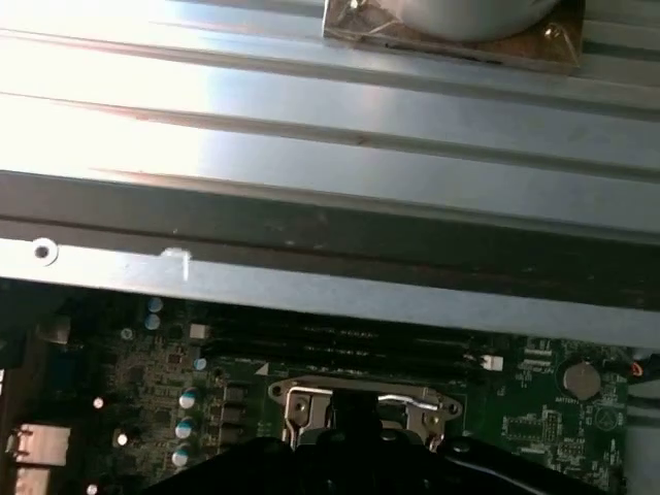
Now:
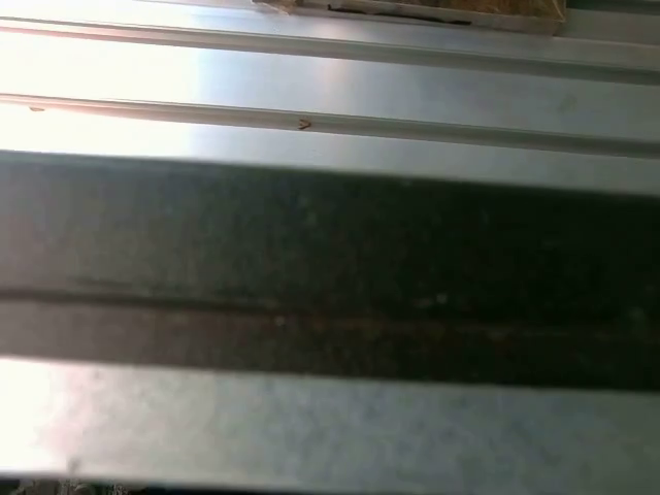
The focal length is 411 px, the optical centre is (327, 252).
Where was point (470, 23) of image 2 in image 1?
[502, 63]
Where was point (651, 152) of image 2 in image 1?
[646, 177]
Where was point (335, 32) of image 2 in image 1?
[389, 65]
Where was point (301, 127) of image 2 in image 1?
[358, 142]
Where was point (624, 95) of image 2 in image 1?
[626, 128]
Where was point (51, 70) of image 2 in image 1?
[154, 87]
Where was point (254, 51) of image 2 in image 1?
[321, 78]
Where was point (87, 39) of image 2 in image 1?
[184, 62]
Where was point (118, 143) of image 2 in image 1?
[207, 150]
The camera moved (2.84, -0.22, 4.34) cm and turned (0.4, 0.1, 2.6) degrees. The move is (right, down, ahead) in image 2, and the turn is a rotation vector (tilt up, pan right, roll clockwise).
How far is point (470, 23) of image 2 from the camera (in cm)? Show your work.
Same point in image 1: (502, 63)
Lens distortion: small
With the camera's turn undone = (502, 63) rotated by (-0.4, -0.1, -2.6) degrees = (492, 59)
Shift in y = 59 - 23 = 36 px
Pixels from centre = 59 - 252 = -193 px
Depth = (focal length * move down - pixels from centre * move ahead) / shift = (411 * (-0.22) - (-193) * 4.34) / 36 = (-90.42 - (-837.62)) / 36 = 747.2 / 36 = 20.8 cm
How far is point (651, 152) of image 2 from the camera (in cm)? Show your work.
Same point in image 1: (646, 177)
Lens distortion: small
With the camera's turn undone = (646, 177) rotated by (-0.4, -0.1, -2.6) degrees = (641, 166)
Shift in y = 166 - 152 = 14 px
Pixels from centre = 166 - 252 = -86 px
Depth = (focal length * move down - pixels from centre * move ahead) / shift = (411 * (-0.22) - (-86) * 4.34) / 14 = (-90.42 - (-373.24)) / 14 = 282.82 / 14 = 20.2 cm
